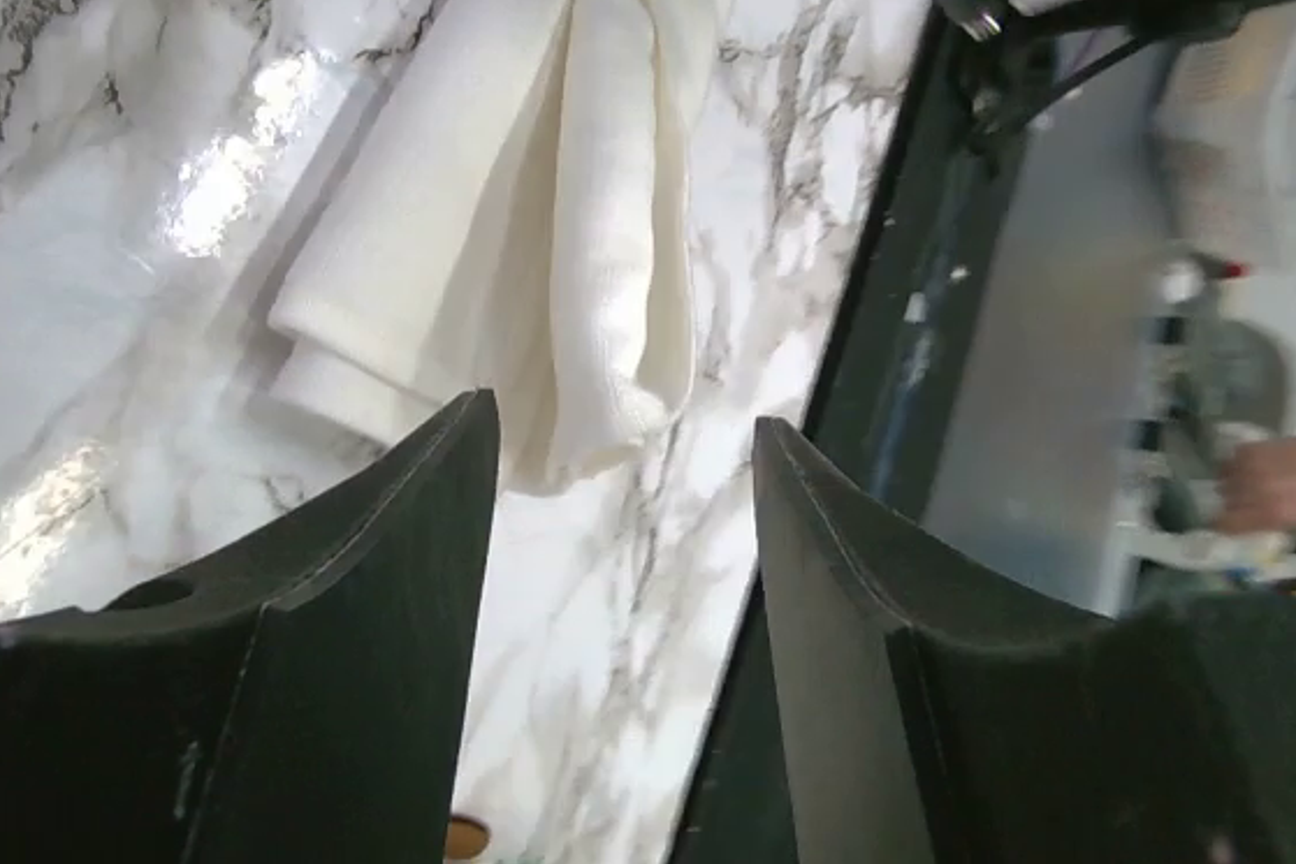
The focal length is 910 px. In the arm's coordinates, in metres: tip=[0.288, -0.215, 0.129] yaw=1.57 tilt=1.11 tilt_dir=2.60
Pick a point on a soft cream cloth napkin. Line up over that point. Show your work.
Soft cream cloth napkin: pixel (499, 244)
Where the gripper would land: (357, 403)
Gap right in the image ~ 0.044 m
Gap up in the image ~ 0.040 m
Image right, in the arm's axes = (cos(yaw), sin(yaw)) = (cos(1.57), sin(1.57)) = (0.001, 1.000)
Image up, in the arm's axes = (-sin(yaw), cos(yaw)) = (-1.000, 0.001)
Move = gap right * image right + gap up * image up = 0.044 * (0.001, 1.000) + 0.040 * (-1.000, 0.001) = (-0.040, 0.044) m
New position = tip + move = (0.288, -0.215) + (-0.040, 0.044) = (0.248, -0.171) m
Length of the move = sqrt((-0.040)**2 + 0.044**2) = 0.059 m
Already lined up (within 0.02 m)? 0.059 >= 0.02, so no
